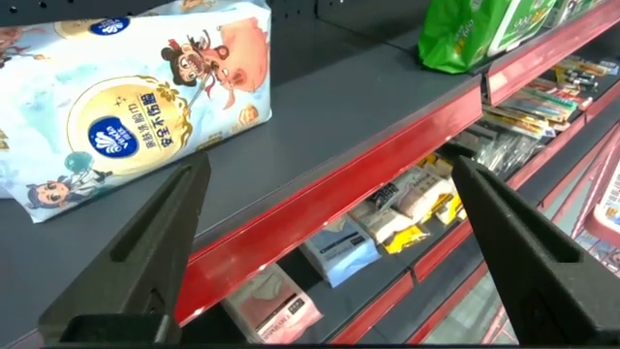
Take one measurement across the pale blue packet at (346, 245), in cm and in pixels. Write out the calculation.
Actual size ≈ 12.6 cm
Edges: (314, 267), (366, 233)
Apparent size = √((366 - 314)² + (267 - 233)²) = 62 px
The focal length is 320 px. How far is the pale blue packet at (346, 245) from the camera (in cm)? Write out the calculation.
Depth = focal length × actual size / apparent size = 320 × 12.6 / 62 = 65.0 cm
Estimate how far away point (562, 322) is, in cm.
7.3
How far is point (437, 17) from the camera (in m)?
0.350
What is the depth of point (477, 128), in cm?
85.9
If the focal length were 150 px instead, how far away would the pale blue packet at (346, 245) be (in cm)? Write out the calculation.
Depth = focal length × actual size / apparent size = 150 × 12.6 / 62 = 30.5 cm
